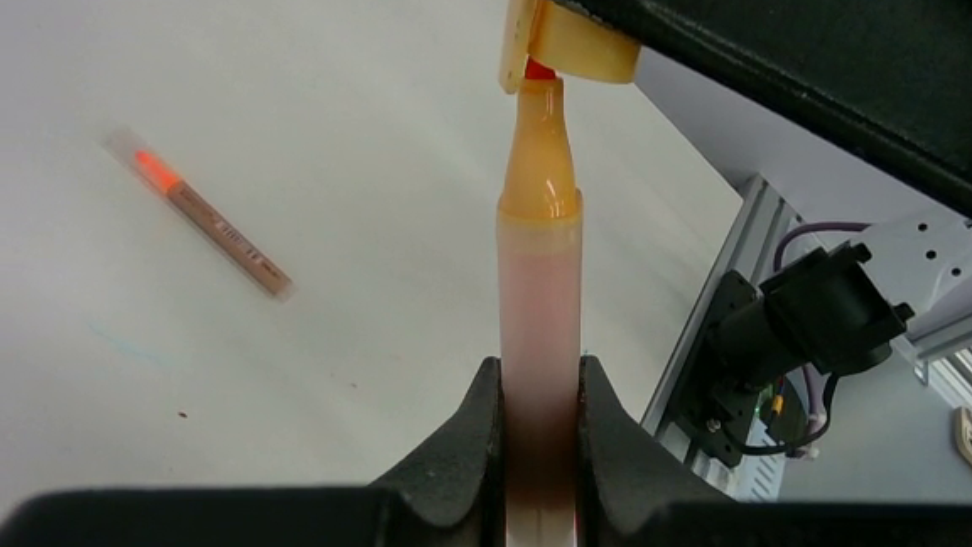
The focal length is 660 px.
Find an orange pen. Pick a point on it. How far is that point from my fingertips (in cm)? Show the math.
Where the fingertips would meet: at (542, 371), depth ≈ 14.9 cm
Orange pen: at (129, 149), depth ≈ 34.0 cm
Forward = object depth − fingertip depth = 34.0 − 14.9 = 19.1 cm
Right of the fingertips ≈ -21.7 cm
Down from the fingertips ≈ -9.1 cm
Distance = √(forward² + right² + down²) = √(19.1² + (-21.7)² + (-9.1)²) = 30.3 cm
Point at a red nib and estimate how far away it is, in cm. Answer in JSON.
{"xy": [534, 70], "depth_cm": 9.7}
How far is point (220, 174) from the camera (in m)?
0.364
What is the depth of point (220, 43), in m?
0.409
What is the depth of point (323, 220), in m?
0.391
